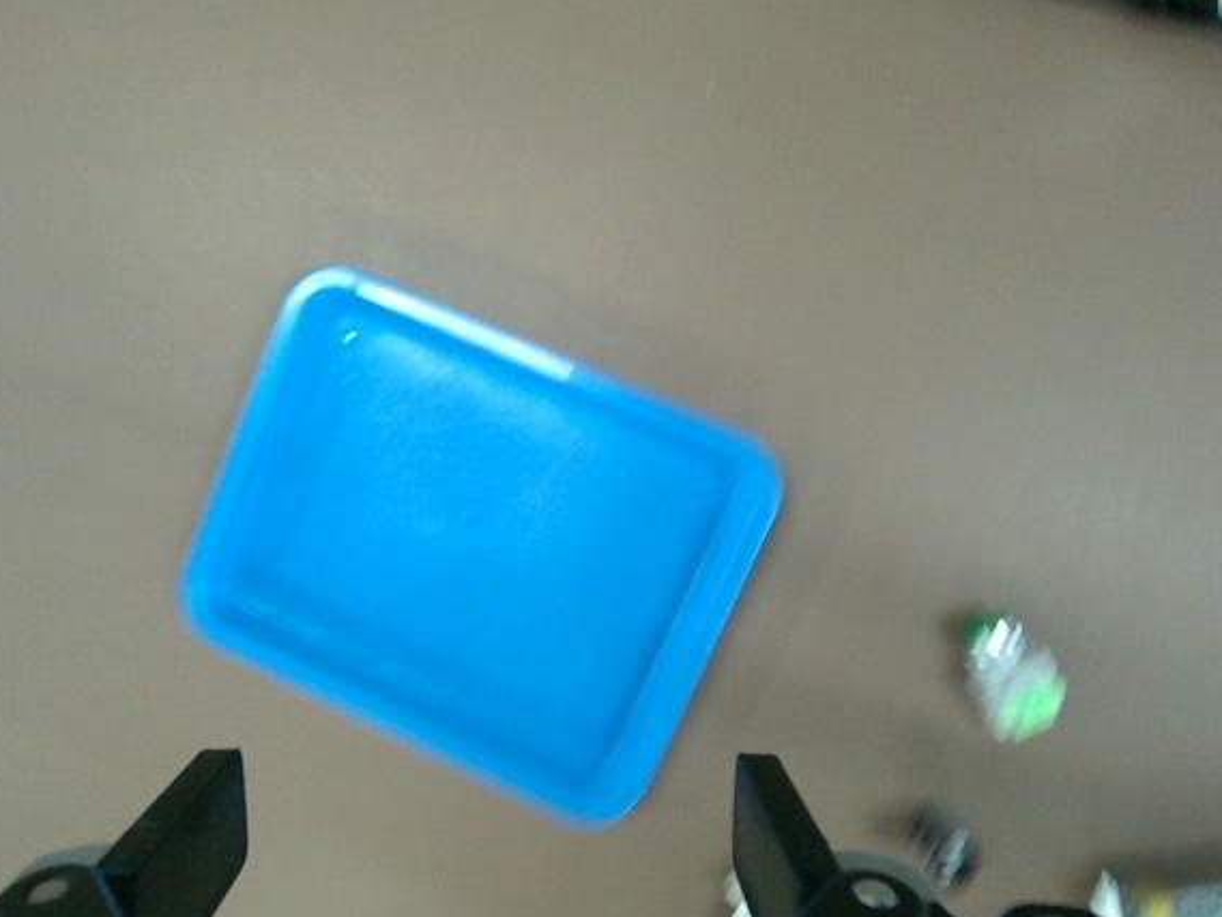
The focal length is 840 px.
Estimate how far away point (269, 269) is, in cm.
55.3
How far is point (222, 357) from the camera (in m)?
0.56
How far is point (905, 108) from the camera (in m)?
0.49
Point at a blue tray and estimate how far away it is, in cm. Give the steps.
Pixel: (475, 542)
Edge pixels: (233, 442), (709, 651)
Span in the image = sqrt((709 - 233)^2 + (651 - 442)^2) = 520 px
Physical span: about 33.2 cm
Depth = focal length * physical span / span in the image = 840 * 33.2 / 520 = 53.6 cm
